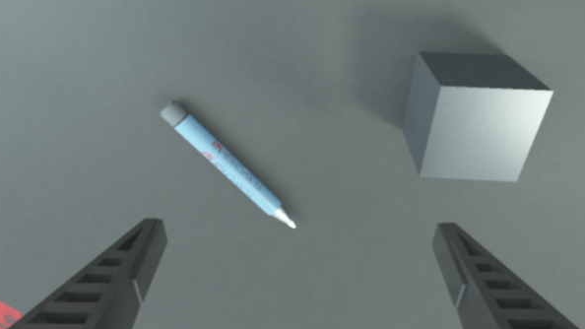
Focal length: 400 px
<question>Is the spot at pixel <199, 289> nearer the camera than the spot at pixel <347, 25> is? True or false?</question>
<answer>False.</answer>
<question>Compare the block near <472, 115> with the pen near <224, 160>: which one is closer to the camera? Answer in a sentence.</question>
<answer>It's the block.</answer>
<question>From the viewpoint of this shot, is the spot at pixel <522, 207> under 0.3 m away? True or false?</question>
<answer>True.</answer>
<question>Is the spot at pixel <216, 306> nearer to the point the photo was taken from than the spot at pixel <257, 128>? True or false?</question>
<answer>False.</answer>
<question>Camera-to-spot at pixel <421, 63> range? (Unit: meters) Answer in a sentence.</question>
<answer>I'd estimate 0.16 m.</answer>
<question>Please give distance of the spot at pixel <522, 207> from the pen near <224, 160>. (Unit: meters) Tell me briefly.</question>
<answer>Looks like 0.15 m.</answer>
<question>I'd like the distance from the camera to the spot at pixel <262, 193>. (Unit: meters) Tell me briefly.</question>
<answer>Approximately 0.20 m.</answer>
